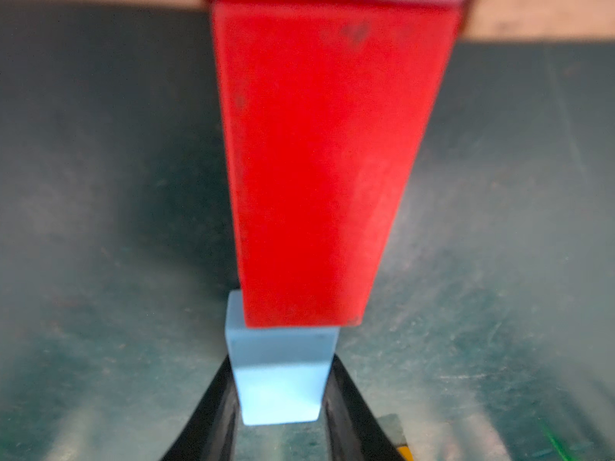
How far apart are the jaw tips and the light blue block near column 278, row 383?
15 mm
